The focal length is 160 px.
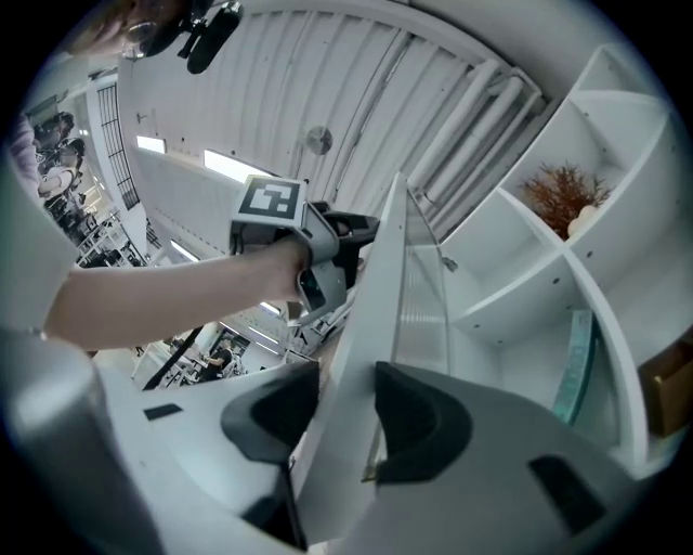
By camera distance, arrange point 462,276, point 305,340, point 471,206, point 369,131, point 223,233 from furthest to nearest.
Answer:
point 305,340, point 223,233, point 369,131, point 471,206, point 462,276

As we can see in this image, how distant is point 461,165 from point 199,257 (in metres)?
4.927

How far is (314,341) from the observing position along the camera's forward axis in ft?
12.225

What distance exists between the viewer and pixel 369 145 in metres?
1.138

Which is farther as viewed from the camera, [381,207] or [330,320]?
[330,320]

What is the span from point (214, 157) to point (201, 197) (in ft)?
4.953

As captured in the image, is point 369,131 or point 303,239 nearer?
point 303,239

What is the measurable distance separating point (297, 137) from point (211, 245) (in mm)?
3178

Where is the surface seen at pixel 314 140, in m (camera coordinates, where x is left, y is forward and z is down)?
(0.204, 0.871, -0.910)

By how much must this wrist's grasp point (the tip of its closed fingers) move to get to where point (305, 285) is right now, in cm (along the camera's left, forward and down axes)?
(3.3, 5.5, -4.7)

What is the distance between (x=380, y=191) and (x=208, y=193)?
2.639 metres

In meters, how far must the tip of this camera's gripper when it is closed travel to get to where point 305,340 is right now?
3.679

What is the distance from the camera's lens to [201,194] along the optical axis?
202.1cm

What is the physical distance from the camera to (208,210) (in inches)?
89.07

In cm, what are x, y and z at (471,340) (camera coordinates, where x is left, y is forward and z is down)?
(-31.0, 33.0, 15.2)

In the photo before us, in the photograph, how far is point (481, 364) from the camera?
0.870 ft

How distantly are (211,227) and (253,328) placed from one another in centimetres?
421.3

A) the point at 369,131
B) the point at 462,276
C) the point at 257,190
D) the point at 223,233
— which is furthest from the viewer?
the point at 223,233

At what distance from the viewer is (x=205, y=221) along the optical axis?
2.496m

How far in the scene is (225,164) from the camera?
1157mm

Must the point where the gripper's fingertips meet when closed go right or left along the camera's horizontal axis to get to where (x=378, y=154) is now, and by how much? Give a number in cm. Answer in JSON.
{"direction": "right", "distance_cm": 28.3}

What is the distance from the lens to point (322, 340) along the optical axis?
375.6 cm

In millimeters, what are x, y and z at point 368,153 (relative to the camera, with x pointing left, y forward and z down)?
(-196, 1187, -1075)

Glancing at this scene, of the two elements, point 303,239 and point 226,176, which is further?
point 226,176

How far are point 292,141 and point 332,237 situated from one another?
1.724m

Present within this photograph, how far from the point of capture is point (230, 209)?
6.942ft

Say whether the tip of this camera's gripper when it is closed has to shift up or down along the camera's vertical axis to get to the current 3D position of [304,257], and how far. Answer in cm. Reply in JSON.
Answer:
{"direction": "up", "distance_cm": 7.5}
